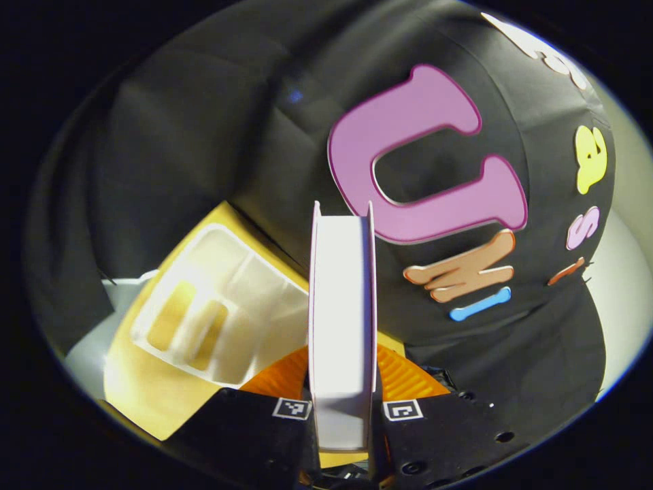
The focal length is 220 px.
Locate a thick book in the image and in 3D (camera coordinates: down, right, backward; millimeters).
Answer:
(343,320), at (38, 7, -91)

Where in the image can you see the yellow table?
(139, 395)

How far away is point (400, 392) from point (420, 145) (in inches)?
9.62

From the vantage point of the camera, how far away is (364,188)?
0.818 ft

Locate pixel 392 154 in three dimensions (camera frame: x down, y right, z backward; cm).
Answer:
(-11.4, 7.1, -21.2)

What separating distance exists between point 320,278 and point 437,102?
224 mm

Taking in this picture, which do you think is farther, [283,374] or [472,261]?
[472,261]

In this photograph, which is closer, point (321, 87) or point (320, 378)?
point (320, 378)

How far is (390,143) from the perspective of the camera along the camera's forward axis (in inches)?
8.05

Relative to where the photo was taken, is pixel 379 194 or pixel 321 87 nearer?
pixel 321 87

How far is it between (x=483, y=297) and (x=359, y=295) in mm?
435

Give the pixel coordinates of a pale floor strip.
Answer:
(85, 354)

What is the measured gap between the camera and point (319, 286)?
98 mm

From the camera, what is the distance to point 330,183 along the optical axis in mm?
253

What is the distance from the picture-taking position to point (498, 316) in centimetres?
43.8

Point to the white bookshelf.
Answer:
(218, 309)

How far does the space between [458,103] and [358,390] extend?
0.920 ft

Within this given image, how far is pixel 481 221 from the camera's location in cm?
24.2

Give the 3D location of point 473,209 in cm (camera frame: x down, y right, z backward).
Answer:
(-5.4, 19.0, -23.3)

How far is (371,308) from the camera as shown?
0.304 ft

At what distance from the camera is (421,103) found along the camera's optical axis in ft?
0.530
